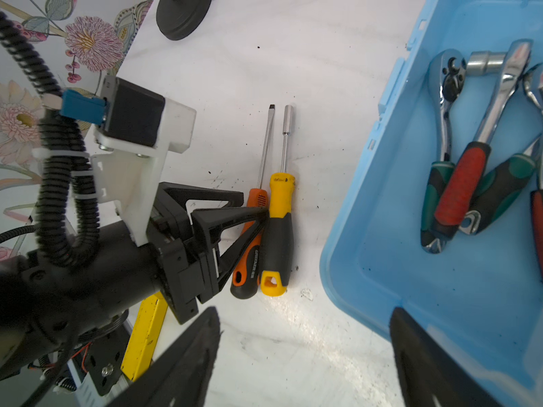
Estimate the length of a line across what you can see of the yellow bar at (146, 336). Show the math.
True size ≈ 3.2 cm
Opposite edges: (132, 332), (157, 340)
Apparent size = √((157 - 132)² + (340 - 332)²) = 26 px
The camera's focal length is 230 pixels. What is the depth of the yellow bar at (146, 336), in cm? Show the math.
Distance from the camera = focal length × true size / apparent size = 230 × 3.2 / 26 = 28.3 cm
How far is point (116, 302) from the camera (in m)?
0.144
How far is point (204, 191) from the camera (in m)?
0.219
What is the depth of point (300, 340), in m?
0.210
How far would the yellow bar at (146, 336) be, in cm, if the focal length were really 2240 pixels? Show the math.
Distance from the camera = focal length × true size / apparent size = 2240 × 3.2 / 26 = 275.7 cm
